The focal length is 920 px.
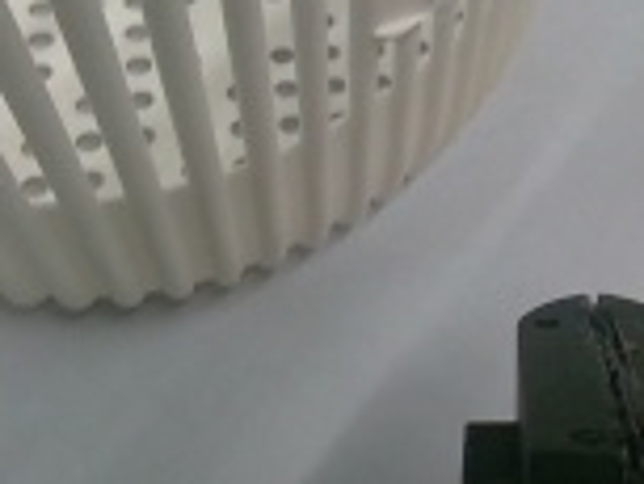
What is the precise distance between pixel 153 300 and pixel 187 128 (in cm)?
4.6

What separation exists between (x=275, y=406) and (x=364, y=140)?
0.04 meters

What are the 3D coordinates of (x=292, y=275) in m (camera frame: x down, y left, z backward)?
(0.006, 0.004, -0.155)

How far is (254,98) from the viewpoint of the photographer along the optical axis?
0.12 meters

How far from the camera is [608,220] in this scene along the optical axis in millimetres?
160

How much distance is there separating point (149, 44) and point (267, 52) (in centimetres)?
1.3

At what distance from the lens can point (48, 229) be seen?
0.13m

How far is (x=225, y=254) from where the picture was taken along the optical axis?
0.460 ft

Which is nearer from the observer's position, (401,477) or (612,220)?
(401,477)

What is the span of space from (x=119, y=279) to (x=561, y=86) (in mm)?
93

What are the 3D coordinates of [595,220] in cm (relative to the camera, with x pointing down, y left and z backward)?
(-0.4, -4.9, -16.0)

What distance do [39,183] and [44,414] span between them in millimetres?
37

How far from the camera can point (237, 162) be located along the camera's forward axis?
128 millimetres

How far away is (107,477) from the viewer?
0.14 meters

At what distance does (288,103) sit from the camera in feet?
0.40

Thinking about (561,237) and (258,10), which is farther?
(561,237)

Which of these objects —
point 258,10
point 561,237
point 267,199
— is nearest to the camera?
point 258,10

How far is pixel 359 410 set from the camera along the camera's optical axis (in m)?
0.14

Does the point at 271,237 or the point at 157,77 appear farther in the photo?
the point at 271,237

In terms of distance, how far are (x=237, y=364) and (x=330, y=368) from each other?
0.56 inches

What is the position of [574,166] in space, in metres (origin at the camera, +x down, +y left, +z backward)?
(-0.014, -0.047, -0.167)

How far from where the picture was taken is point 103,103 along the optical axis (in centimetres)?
10.9

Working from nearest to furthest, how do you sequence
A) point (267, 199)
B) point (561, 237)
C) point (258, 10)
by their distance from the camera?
1. point (258, 10)
2. point (267, 199)
3. point (561, 237)
